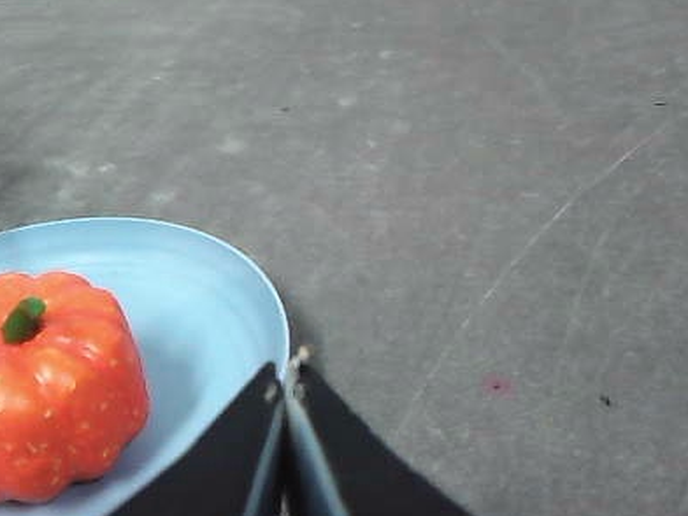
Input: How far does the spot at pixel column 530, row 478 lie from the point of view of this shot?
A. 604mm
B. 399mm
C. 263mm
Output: C
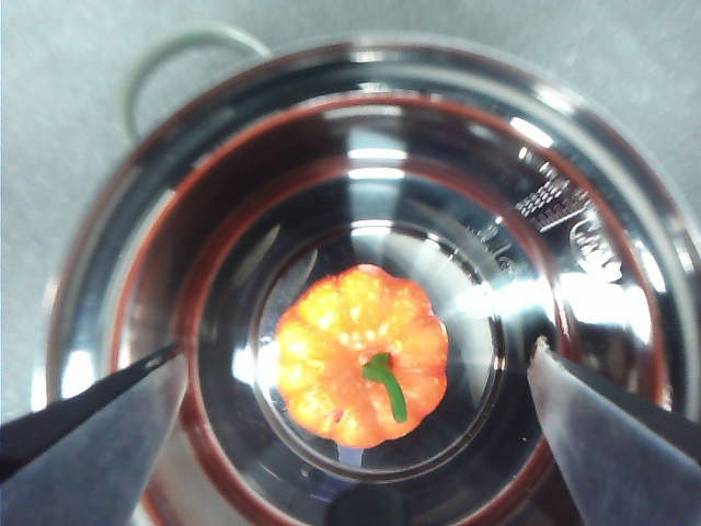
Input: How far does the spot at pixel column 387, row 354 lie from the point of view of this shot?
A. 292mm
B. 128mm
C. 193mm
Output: C
